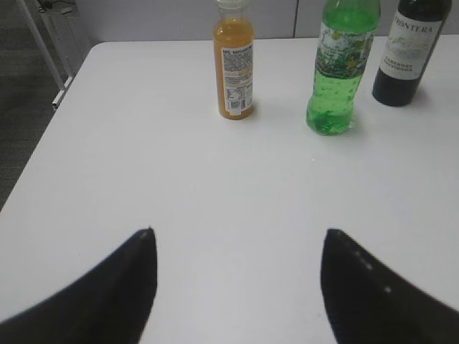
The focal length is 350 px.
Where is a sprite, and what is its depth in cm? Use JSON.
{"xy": [338, 68], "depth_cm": 41.0}
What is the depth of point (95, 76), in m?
0.604
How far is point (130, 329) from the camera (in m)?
0.093
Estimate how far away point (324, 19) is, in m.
0.389
